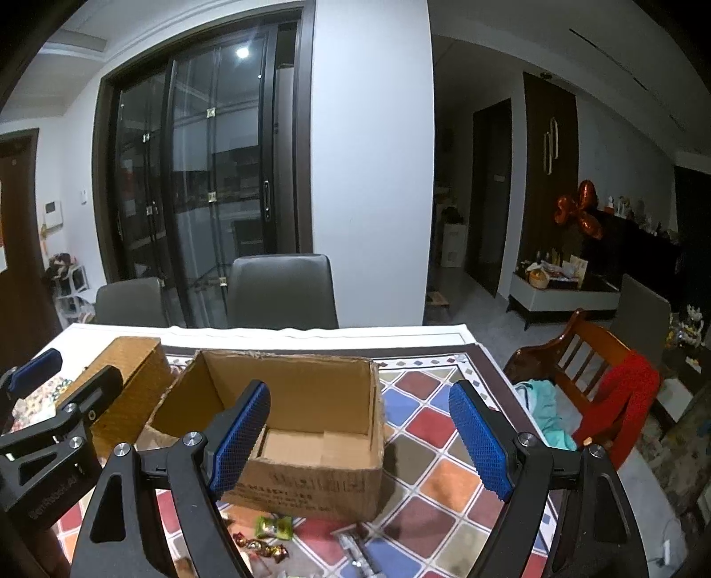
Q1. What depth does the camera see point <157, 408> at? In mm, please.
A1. 217 mm

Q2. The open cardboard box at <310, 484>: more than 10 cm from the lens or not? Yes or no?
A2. Yes

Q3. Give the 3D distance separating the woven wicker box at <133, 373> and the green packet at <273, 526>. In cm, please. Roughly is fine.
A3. 34 cm

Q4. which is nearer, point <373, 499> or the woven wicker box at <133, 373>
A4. Point <373, 499>

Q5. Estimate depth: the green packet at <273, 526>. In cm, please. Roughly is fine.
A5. 23 cm

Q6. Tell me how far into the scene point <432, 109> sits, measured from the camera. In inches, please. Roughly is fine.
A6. 42 in

